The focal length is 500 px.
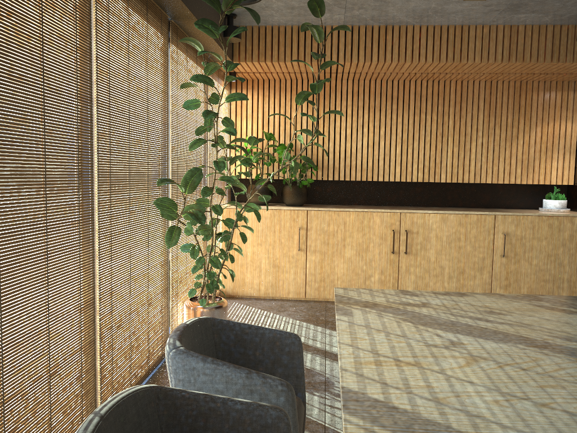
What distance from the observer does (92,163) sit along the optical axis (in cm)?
304

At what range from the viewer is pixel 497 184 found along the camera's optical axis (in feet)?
23.9

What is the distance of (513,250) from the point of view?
6544mm

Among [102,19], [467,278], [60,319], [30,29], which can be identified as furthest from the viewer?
[467,278]

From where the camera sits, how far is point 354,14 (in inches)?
219

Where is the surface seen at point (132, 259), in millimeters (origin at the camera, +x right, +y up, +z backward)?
(-1161, -316, -3710)

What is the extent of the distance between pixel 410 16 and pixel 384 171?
7.40 ft

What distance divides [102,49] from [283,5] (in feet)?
8.84

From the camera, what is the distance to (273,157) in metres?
7.08

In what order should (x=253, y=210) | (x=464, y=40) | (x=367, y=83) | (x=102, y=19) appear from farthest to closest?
(x=367, y=83)
(x=464, y=40)
(x=253, y=210)
(x=102, y=19)

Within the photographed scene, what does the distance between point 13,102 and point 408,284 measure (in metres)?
5.45

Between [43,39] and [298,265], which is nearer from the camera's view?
[43,39]

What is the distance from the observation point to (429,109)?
7066 mm

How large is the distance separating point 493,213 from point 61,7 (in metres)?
5.57

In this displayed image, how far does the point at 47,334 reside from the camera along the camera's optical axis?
260 centimetres

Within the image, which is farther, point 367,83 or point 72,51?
point 367,83

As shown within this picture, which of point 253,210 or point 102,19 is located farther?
point 253,210

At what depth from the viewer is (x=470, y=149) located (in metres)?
7.09

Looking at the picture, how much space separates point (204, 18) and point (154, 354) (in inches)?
110

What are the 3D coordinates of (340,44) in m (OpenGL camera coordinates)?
(0.62, 2.05, -5.98)

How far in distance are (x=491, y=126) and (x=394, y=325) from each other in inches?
208

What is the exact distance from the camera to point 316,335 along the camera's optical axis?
5.35 m

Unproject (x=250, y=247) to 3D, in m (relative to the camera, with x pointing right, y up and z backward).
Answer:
(-0.52, -0.43, -6.81)
